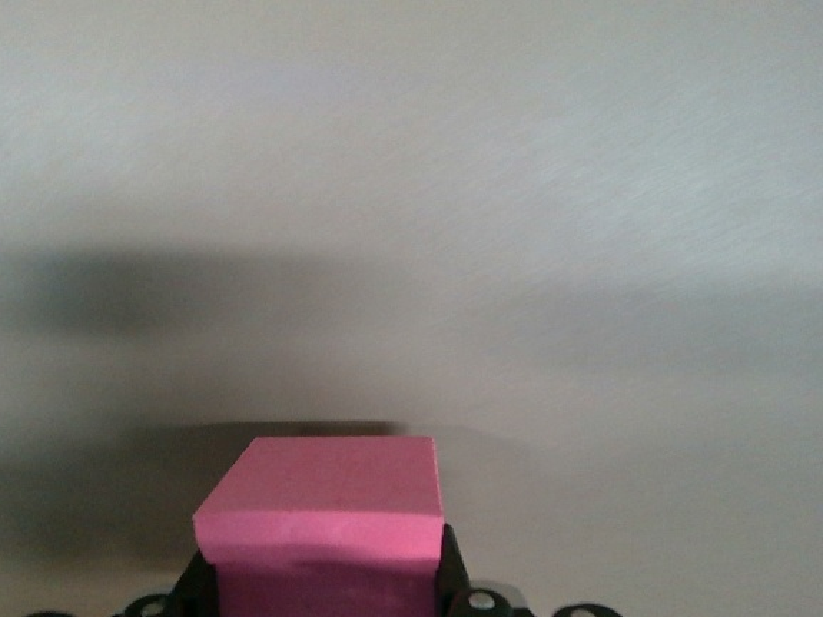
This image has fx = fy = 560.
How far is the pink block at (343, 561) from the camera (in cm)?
13.4
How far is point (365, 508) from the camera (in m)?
0.128
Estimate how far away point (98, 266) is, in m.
0.202
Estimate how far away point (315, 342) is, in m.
0.203
